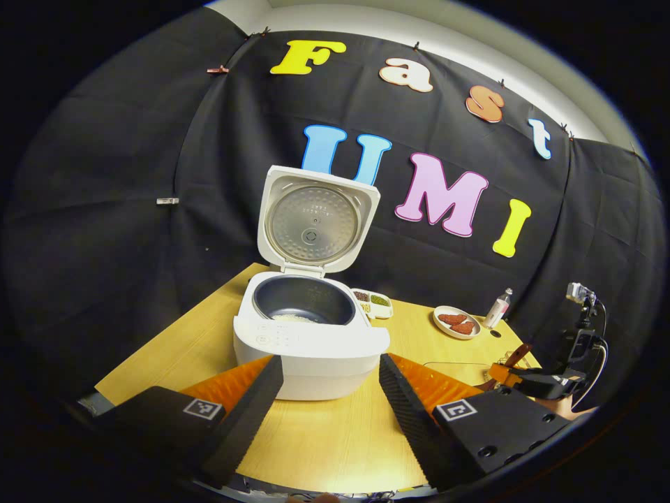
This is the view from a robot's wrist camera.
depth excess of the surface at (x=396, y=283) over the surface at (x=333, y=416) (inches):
24.2
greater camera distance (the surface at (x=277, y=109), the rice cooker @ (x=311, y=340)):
surface at (x=277, y=109)
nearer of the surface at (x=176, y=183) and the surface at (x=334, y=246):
surface at (x=334, y=246)
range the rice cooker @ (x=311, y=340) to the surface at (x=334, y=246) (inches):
11.5
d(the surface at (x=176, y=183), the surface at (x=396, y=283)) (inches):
41.2
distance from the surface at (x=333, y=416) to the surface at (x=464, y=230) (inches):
34.6
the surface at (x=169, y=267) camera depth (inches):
31.1
